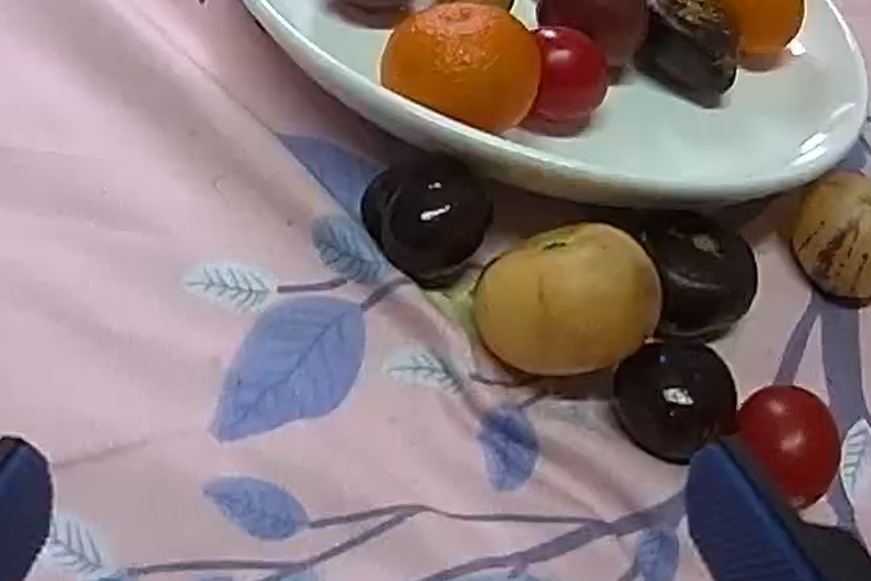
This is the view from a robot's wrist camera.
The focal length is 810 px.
To bring the red tomato at pixel x=782, y=426 toward the tan round fruit at pixel x=564, y=302, should the gripper drag it rightward in the image?
A) yes
B) no
B)
Where would you grab the red tomato at pixel x=782, y=426, its right or left side, to pull it in toward the middle of the image?
A) right
B) left
B)
Cutting away the image from the top down, is the red tomato at pixel x=782, y=426 gone before the tan round fruit at pixel x=564, y=302?
A) yes
B) no
B)
If the robot shifts sideways to the camera's right, does it go away from or toward the dark glossy plum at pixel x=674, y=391?
A) away from
B) toward
B)
If a horizontal line swept down the image from its top edge, which would it touch first, the tan round fruit at pixel x=564, y=302 or the dark glossy plum?
A) the dark glossy plum
B) the tan round fruit
B)
